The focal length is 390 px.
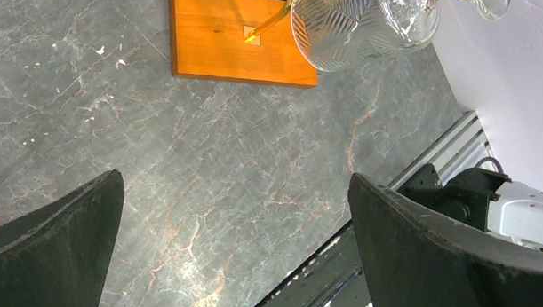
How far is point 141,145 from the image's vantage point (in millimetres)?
416

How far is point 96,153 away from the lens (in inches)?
15.26

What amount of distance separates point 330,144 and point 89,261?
489 mm

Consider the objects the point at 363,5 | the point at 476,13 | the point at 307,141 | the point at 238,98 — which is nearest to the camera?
the point at 363,5

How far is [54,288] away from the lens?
0.091 metres

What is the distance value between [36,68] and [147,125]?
125 mm

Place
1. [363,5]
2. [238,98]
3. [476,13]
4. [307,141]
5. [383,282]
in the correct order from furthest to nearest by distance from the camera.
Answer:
[476,13] > [307,141] > [238,98] > [363,5] > [383,282]

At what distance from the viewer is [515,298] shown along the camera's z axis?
0.065 m

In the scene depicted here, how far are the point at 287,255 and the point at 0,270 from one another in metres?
0.463

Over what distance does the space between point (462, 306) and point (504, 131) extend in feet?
2.776

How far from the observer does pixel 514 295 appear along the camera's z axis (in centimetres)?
6.4

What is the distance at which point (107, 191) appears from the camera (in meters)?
0.128

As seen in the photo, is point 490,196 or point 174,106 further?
point 490,196

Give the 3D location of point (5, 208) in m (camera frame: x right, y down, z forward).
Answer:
(-0.245, 0.051, 0.337)

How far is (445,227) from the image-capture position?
0.096m

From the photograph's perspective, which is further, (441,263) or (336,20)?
(336,20)

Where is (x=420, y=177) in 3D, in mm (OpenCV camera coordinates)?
(251, 40, 673)

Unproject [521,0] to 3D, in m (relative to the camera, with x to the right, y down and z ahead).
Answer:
(0.426, -0.263, 0.673)

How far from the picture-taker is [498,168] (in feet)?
2.746

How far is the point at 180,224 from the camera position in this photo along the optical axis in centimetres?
43.4

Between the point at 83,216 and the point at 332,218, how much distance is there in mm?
485

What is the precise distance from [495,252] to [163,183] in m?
0.385

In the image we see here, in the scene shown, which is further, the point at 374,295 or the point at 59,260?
the point at 374,295
